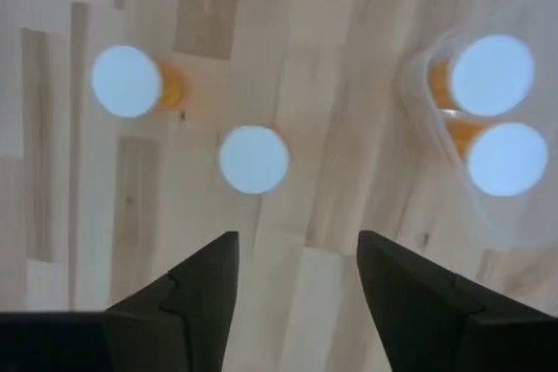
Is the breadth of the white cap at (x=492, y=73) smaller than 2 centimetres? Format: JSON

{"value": false}

